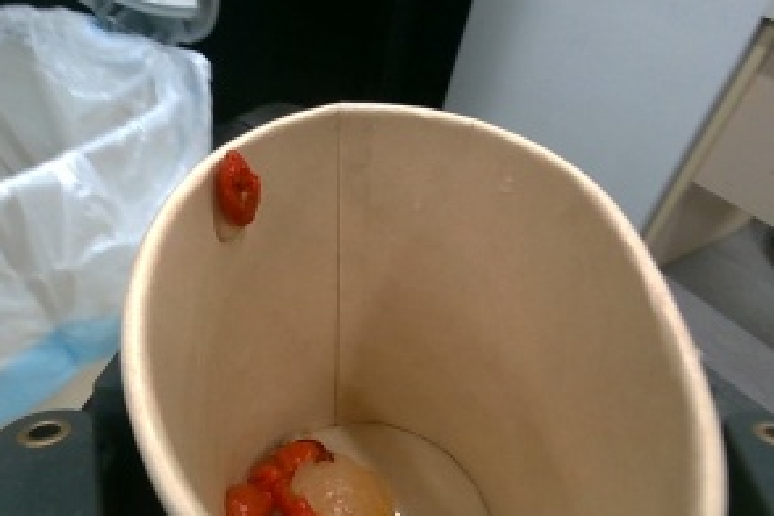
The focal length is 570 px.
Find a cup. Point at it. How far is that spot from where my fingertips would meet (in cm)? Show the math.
Where the fingertips would meet: at (367, 320), depth ≈ 11.2 cm
Cup: at (425, 327), depth ≈ 14.0 cm
Ahead = object depth - fingertip depth = 14.0 - 11.2 = 2.8 cm
Right of the fingertips ≈ 1.6 cm
Down from the fingertips ≈ 0.3 cm
Total distance = √(ahead² + right² + down²) = √(2.8² + 1.6² + 0.3²) = 3.2 cm
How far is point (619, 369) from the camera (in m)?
0.081
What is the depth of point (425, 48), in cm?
148.0
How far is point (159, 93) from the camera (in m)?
0.317
